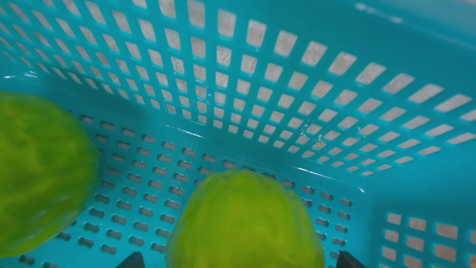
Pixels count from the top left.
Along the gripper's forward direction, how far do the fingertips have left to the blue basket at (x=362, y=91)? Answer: Something like 17 millimeters.
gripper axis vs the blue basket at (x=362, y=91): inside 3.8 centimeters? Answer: No.
